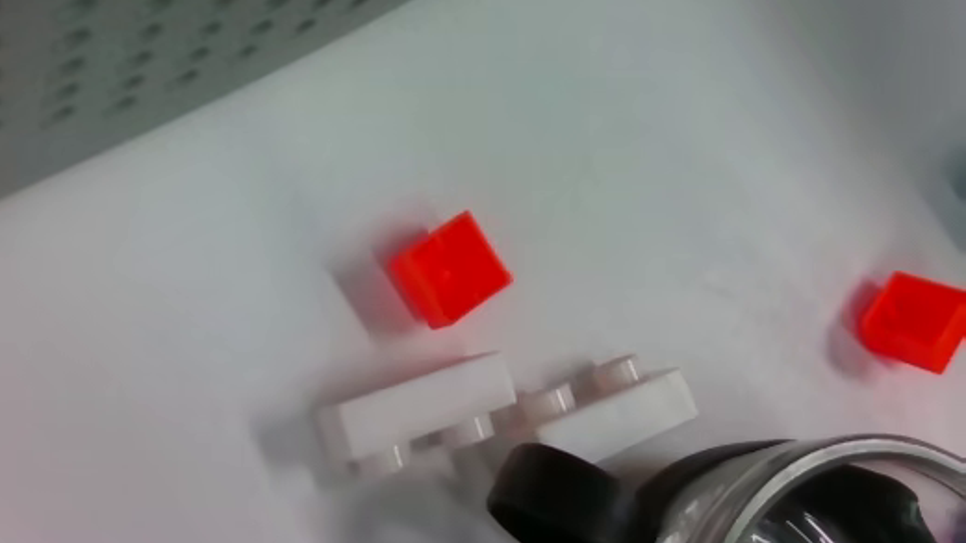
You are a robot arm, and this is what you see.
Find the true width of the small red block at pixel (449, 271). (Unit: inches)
0.7

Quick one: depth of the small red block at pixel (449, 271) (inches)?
8.1

